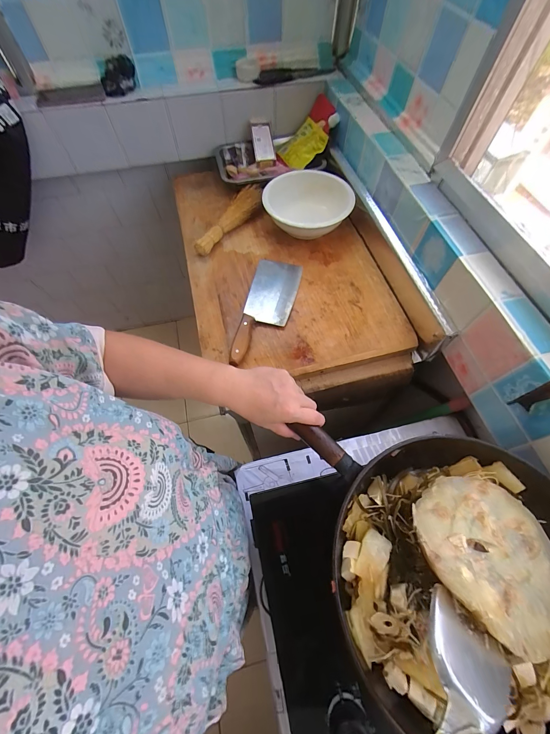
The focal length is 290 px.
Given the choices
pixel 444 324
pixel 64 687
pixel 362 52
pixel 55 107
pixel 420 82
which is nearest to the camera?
pixel 64 687

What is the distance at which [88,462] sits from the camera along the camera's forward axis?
0.231 meters

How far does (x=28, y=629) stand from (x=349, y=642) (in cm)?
31.5

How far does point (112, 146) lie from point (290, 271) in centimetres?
60.4

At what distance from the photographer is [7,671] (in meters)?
0.149

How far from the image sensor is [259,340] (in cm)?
60.4

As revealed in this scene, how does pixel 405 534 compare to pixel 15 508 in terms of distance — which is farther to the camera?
pixel 405 534

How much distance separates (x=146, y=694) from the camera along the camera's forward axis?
0.195 metres

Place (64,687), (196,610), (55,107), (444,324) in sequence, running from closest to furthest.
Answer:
(64,687), (196,610), (444,324), (55,107)

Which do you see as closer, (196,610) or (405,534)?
(196,610)

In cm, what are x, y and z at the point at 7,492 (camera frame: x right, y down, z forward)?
(-16.6, 7.8, 17.8)

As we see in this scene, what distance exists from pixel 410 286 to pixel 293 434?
0.456 meters

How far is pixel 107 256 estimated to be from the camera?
1.114 metres

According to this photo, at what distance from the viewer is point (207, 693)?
22.9 centimetres

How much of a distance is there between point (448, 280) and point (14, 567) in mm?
641

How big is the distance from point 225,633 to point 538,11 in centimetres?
84.4

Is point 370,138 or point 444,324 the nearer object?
point 444,324

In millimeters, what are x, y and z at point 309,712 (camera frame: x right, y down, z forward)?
(57, 570, 474)

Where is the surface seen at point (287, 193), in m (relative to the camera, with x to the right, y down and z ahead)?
(0.030, -0.437, 0.724)

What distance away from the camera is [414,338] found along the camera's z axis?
0.598 metres

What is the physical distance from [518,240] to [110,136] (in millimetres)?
955

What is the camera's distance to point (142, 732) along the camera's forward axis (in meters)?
0.188

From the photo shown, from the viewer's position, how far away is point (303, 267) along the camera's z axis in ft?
2.235
